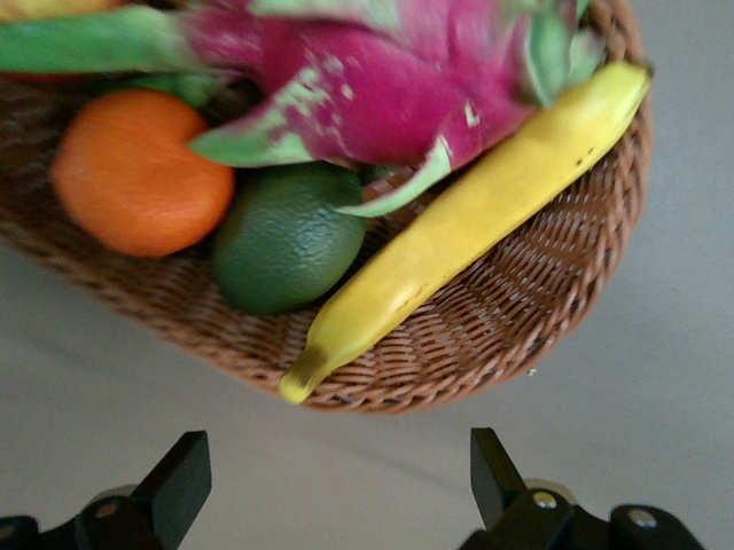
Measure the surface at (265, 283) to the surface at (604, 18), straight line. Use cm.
17.6
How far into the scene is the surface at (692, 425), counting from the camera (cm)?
32.1
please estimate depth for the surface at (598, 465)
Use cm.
32.9
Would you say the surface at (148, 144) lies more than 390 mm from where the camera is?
no
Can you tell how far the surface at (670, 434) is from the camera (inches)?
12.7
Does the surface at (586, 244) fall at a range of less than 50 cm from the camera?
yes
